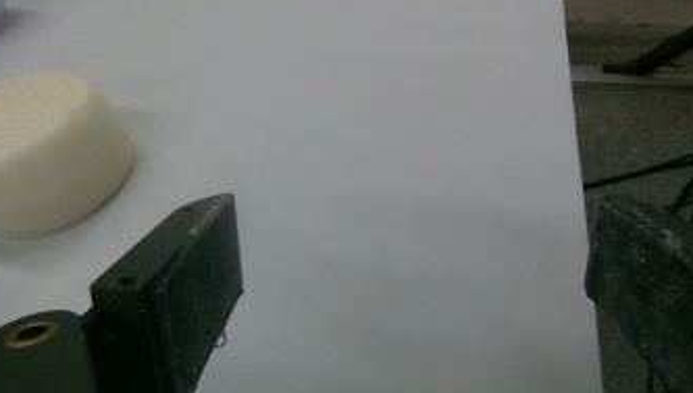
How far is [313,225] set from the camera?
5.96 inches

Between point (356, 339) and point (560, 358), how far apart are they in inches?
2.05

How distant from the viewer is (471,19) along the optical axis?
22.4cm

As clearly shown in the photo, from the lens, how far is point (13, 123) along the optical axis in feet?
0.532

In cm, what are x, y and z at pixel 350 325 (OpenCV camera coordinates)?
(0.1, 3.6, 12.5)

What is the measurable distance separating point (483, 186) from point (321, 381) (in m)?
0.081

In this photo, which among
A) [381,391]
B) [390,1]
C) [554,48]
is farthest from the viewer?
[390,1]

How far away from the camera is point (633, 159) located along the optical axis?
0.949 meters

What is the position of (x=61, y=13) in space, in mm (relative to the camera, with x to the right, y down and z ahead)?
(-199, -128, 329)

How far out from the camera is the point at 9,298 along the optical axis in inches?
6.09

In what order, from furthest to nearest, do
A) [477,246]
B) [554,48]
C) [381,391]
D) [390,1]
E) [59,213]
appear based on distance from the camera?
[390,1] → [554,48] → [59,213] → [477,246] → [381,391]

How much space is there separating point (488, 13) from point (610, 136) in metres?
0.952

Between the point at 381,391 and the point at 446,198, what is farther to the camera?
the point at 446,198

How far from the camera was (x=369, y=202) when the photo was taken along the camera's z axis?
15.4cm

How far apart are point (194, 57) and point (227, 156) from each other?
9.3cm

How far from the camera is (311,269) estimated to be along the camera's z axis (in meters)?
0.140

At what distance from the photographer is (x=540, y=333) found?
114 mm

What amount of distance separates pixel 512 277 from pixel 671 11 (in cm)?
153.2

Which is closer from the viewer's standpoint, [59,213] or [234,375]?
[234,375]

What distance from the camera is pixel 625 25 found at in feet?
4.053

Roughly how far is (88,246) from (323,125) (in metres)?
0.096

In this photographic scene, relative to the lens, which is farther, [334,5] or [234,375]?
[334,5]

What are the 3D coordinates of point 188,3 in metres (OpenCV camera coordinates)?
(-0.102, -0.126, 0.300)
